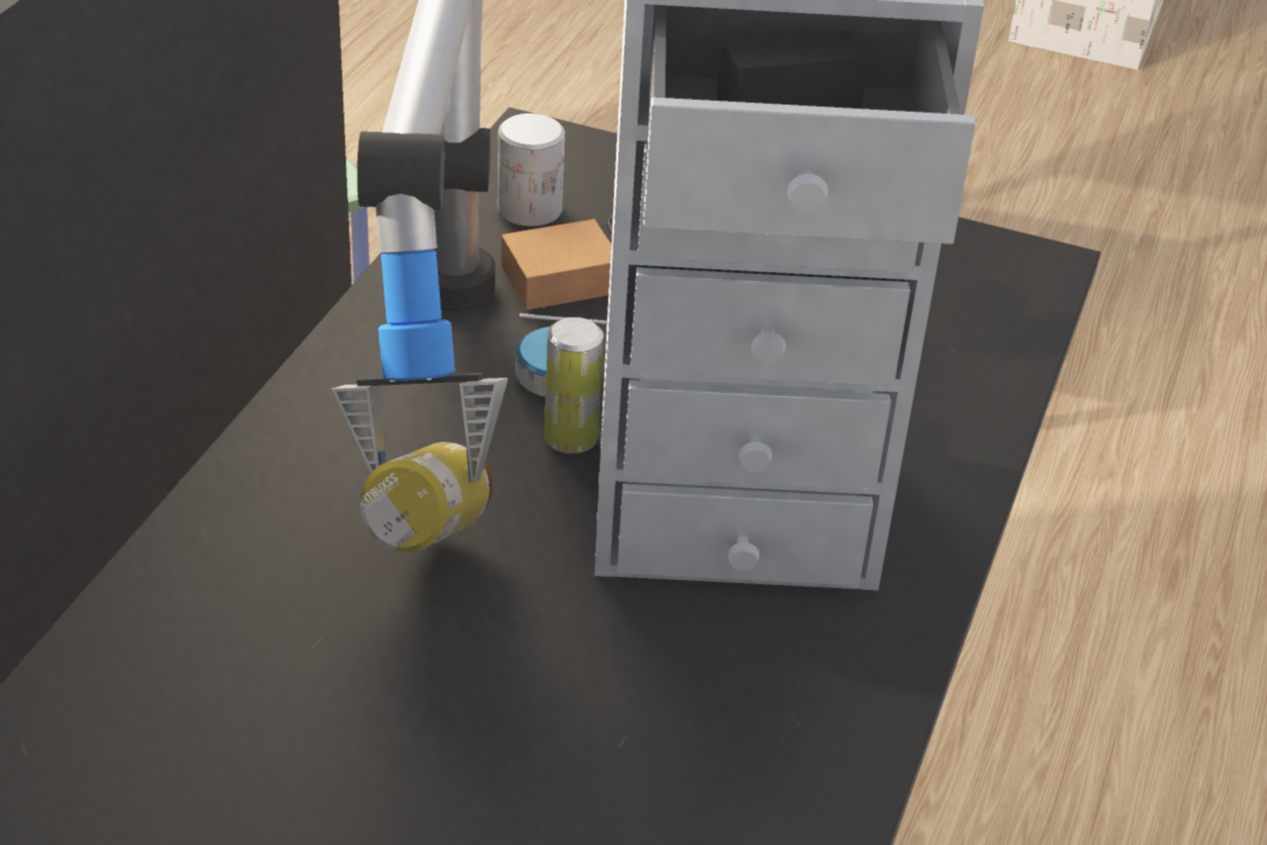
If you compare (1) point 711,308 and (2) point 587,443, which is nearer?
(1) point 711,308

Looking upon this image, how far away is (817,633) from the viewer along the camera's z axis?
176.5 cm

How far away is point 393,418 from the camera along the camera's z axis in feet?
6.458

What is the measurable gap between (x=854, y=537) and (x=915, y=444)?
0.252 m

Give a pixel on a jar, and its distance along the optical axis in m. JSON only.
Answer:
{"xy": [423, 498], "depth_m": 1.699}

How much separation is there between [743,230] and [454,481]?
0.446 m

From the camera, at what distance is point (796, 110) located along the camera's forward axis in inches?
52.73

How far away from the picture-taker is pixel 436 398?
78.60 inches

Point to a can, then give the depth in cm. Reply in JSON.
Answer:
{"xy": [573, 385], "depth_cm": 187.9}

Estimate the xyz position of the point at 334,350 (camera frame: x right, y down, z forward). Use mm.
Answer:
(-311, -75, 2048)

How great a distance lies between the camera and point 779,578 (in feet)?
5.871

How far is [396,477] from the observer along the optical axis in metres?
1.703

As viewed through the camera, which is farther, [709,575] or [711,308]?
[709,575]

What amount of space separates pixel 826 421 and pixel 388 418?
50.4 centimetres

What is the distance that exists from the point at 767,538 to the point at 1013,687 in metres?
1.379

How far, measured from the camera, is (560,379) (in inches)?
73.96

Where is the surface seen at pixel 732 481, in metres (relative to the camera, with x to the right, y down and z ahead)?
(0.087, 0.051, 1.717)

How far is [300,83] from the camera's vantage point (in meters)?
2.426

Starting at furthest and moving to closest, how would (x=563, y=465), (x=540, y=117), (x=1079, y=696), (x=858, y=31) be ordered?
(x=1079, y=696) > (x=540, y=117) > (x=563, y=465) > (x=858, y=31)
